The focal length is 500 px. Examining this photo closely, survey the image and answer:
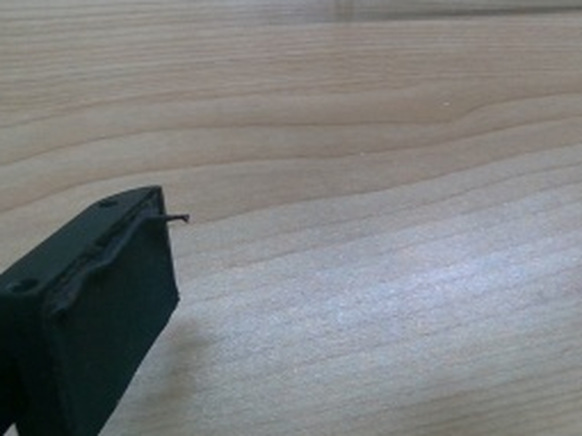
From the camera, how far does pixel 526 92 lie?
170 millimetres

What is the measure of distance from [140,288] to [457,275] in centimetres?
8.5

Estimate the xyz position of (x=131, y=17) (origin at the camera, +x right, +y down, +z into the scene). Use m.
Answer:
(-0.053, -0.067, 0.172)

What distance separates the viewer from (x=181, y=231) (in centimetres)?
13.5

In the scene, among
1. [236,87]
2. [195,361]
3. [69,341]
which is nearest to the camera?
[69,341]

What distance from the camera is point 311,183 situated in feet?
0.474

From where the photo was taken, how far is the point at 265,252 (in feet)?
0.437

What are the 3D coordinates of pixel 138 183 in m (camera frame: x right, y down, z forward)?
(-0.041, -0.009, 0.141)

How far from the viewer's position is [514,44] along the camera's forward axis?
183 millimetres

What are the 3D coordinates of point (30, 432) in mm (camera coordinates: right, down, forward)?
(-35, 29, 72)

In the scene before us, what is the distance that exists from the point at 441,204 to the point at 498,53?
7.6cm

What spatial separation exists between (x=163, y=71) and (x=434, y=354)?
11.8 cm

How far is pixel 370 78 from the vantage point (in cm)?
16.7

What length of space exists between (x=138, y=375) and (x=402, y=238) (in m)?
0.076

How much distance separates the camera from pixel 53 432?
7.2 centimetres

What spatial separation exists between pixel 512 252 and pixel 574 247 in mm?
21

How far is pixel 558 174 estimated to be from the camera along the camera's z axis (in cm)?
15.3

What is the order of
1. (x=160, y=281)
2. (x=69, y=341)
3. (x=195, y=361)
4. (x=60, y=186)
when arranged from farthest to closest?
1. (x=60, y=186)
2. (x=195, y=361)
3. (x=160, y=281)
4. (x=69, y=341)

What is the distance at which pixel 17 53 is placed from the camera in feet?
0.525

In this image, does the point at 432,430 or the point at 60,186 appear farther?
the point at 60,186

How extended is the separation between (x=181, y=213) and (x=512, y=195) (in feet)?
0.325

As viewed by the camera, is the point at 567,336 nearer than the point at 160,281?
No

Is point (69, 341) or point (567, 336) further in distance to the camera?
point (567, 336)
